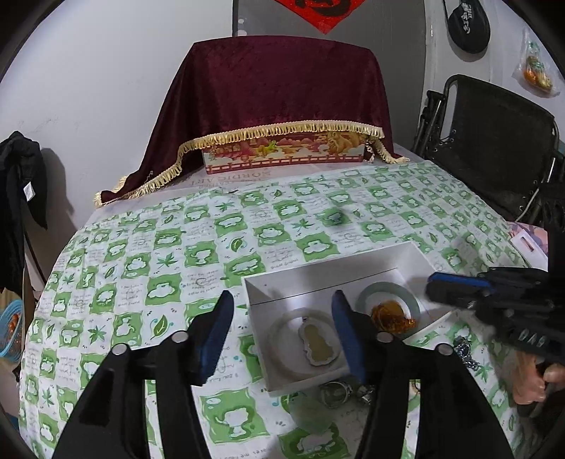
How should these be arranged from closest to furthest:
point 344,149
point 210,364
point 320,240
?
1. point 210,364
2. point 320,240
3. point 344,149

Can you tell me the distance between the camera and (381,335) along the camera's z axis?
74mm

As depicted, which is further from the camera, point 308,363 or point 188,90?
point 188,90

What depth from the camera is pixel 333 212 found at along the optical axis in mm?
320

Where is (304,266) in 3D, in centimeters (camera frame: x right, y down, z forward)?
(1.8, 2.2, 18.5)

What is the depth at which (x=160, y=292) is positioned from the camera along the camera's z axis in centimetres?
20.8

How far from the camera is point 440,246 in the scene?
0.870ft

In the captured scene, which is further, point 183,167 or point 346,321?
point 183,167

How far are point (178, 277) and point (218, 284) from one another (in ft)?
0.168

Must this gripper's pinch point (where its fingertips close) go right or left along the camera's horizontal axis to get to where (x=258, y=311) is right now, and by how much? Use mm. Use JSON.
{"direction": "left", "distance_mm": 24}

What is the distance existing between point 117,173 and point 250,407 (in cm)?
81.6

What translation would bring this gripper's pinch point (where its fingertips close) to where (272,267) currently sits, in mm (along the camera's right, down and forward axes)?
(-11, -5, 106)

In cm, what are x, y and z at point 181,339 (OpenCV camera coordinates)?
(-3.8, 3.7, 6.9)

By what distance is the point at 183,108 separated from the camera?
1.148ft

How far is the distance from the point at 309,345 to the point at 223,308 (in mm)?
104

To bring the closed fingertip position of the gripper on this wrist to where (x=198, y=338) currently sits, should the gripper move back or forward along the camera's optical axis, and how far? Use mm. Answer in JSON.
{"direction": "back", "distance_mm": 57}

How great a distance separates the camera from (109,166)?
55.4 centimetres

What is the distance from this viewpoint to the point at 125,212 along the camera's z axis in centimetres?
33.7

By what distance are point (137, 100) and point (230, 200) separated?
1.769 ft

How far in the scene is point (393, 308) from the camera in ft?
0.581

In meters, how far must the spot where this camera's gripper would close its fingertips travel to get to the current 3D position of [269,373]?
0.079

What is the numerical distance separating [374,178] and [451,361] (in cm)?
43.7

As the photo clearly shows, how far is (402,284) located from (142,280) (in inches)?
12.17

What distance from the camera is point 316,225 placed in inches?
11.63

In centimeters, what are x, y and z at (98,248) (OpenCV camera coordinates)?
(-30.0, 1.3, 25.7)

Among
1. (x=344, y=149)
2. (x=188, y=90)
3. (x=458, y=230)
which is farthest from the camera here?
(x=344, y=149)
